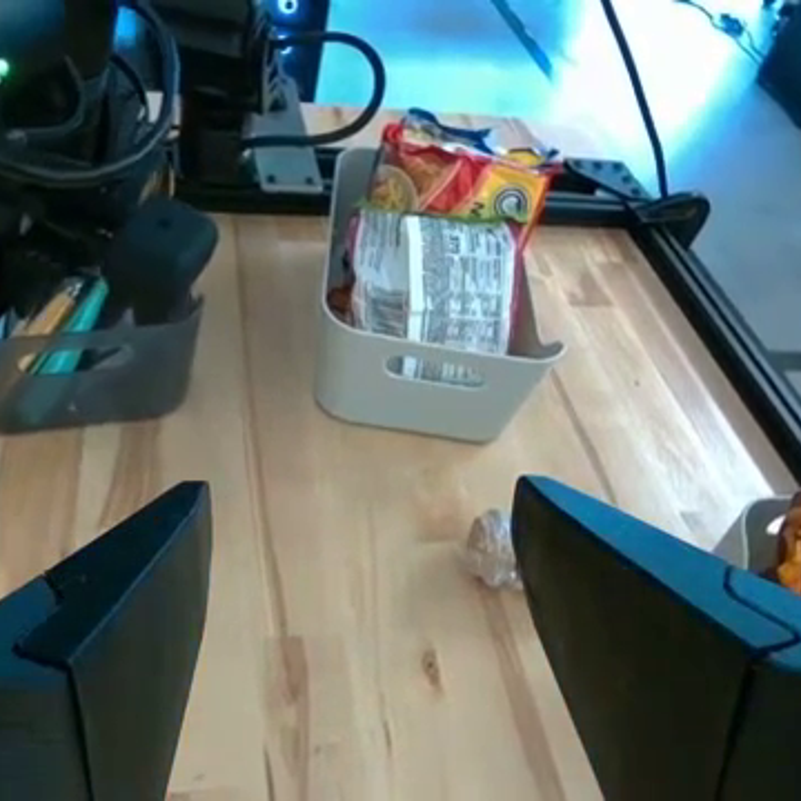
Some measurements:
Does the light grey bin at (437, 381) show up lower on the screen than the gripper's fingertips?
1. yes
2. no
2. no
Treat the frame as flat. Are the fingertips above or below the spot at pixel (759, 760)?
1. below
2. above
2. above
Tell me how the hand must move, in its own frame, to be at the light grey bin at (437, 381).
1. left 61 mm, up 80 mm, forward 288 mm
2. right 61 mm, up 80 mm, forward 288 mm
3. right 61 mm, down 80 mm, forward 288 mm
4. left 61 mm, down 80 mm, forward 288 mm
3. right 61 mm, down 80 mm, forward 288 mm
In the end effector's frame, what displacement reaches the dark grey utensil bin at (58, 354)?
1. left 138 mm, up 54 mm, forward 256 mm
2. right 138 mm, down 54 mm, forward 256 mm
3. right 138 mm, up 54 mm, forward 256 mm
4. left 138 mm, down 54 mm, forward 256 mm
4. left 138 mm, down 54 mm, forward 256 mm
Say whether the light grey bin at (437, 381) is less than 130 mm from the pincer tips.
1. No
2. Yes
1. No
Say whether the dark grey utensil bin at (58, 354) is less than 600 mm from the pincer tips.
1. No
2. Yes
2. Yes
